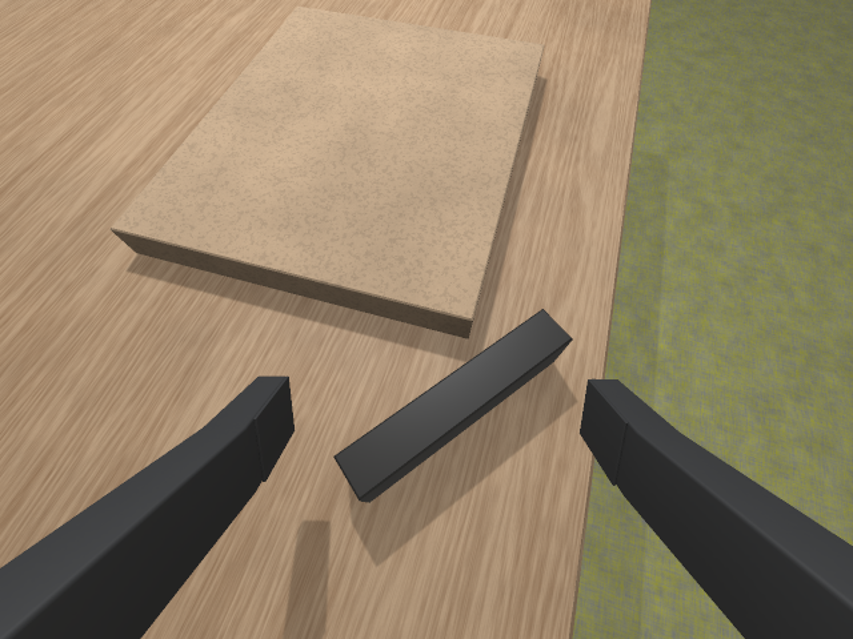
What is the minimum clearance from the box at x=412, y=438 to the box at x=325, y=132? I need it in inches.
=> Approx. 0.6 in
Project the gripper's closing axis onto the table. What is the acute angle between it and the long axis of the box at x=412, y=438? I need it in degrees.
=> Approx. 36°
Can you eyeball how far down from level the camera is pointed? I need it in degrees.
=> Approx. 63°
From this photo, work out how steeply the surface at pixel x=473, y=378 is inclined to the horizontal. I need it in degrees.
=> Approx. 0°
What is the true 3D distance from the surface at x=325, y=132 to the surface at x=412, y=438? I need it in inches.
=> Approx. 7.4 in
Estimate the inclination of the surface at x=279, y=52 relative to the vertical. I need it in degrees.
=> Approx. 90°
